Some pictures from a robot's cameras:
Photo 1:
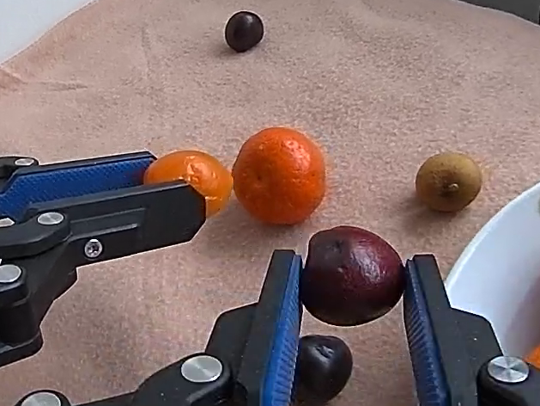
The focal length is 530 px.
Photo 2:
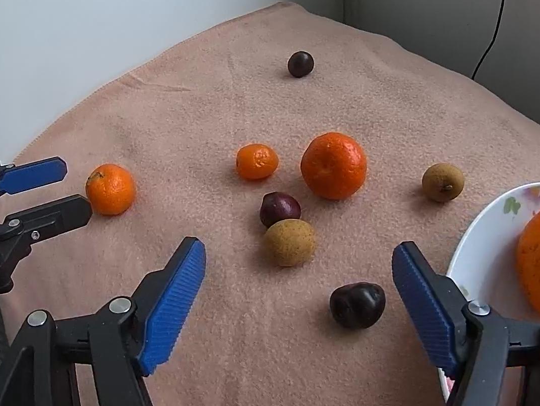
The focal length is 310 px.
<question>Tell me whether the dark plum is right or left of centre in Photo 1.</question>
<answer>Right.</answer>
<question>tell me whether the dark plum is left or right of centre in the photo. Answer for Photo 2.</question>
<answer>Right.</answer>
